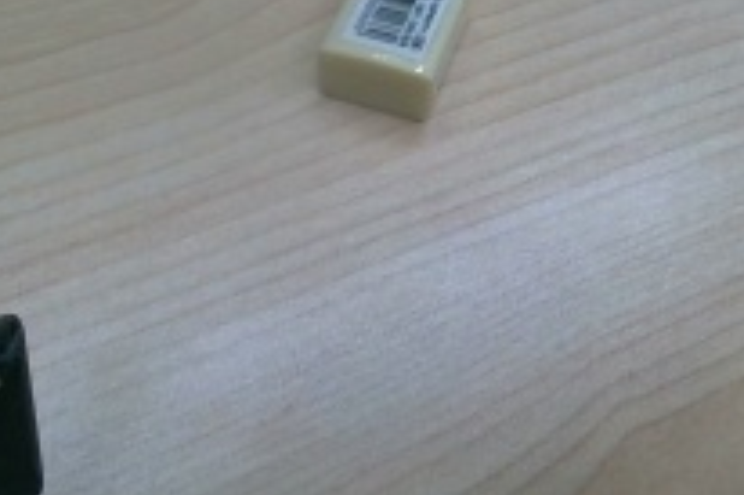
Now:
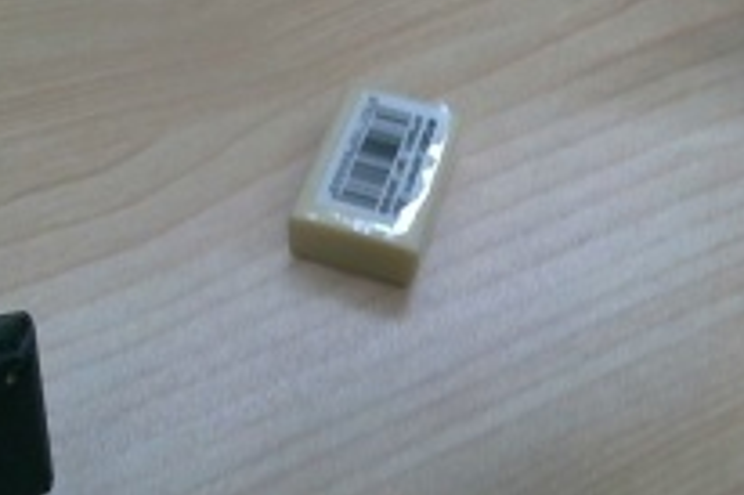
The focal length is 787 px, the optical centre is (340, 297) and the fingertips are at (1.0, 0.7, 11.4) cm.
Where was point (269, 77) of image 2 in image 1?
out of view
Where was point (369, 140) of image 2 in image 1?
out of view
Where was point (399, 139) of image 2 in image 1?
out of view
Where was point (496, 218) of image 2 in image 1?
[506, 68]
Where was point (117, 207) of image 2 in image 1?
[165, 53]
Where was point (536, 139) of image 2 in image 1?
[543, 5]
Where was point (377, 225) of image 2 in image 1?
[397, 57]
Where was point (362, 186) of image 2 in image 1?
[384, 25]
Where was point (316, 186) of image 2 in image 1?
[343, 24]
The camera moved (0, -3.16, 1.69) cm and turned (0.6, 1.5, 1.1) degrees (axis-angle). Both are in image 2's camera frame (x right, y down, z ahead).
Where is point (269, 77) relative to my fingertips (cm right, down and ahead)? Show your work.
In image 1: out of view, so can't triangulate
Depth by eye ≈ 16.2 cm
Right of the camera = (x - centre x) · depth / focal length = (269 - 340) · 16.2 / 787 = -1.5 cm
Down from the camera = (y - centre y) · depth / focal length = (77 - 297) · 16.2 / 787 = -4.5 cm
Offset = (right, down, depth) - fingertips = (-1.5, -4.5, 16.2) - (1.0, 0.7, 11.4) = (-2.5, -5.2, 4.8) cm
Would closing now pinch that exact spot? no
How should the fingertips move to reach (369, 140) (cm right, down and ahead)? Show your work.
In image 1: out of view, so can't triangulate
Depth by eye ≈ 13.8 cm
Right of the camera = (x - centre x) · depth / focal length = (369 - 340) · 13.8 / 787 = 0.5 cm
Down from the camera = (y - centre y) · depth / focal length = (140 - 297) · 13.8 / 787 = -2.8 cm
Offset = (right, down, depth) - fingertips = (0.5, -2.8, 13.8) - (1.0, 0.7, 11.4) = (-0.5, -3.5, 2.4) cm
Would closing now pinch that exact spot? no
